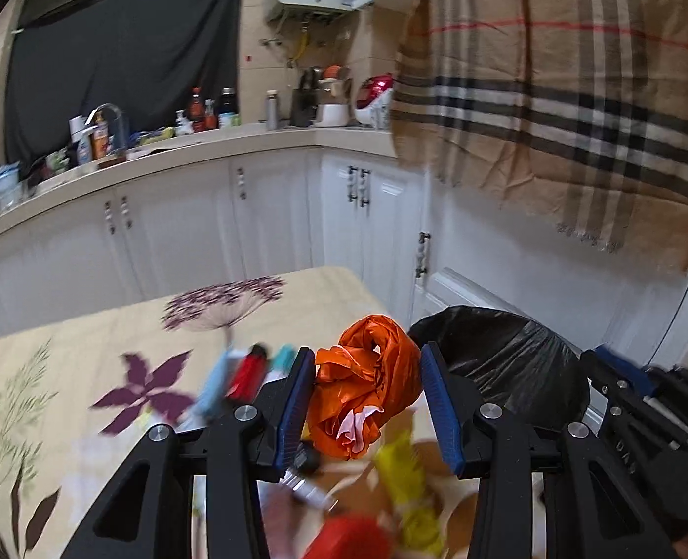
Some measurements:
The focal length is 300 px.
Report the depth value at the black-lined trash bin @ (506, 368). Use centimeters. Use a full sentence. -> By my estimate, the black-lined trash bin @ (506, 368) is 42.0 cm from the camera.
Give an estimate of the distance between pixel (112, 321) and the crumpled orange plastic bag @ (368, 392). Use centimeters. Use a full sentence. -> Going straight from pixel (112, 321) to the crumpled orange plastic bag @ (368, 392) covers 40.4 cm.
So how far away from us is pixel (372, 230) in this picture? Use centimeters. Use a full sentence. -> In this image, the depth of pixel (372, 230) is roughly 91.7 cm.
What's the z-distance of the crumpled orange plastic bag @ (368, 392) from the camera? Use centimeters. Use a full sentence. -> Looking through the camera, the crumpled orange plastic bag @ (368, 392) is about 10.1 cm away.
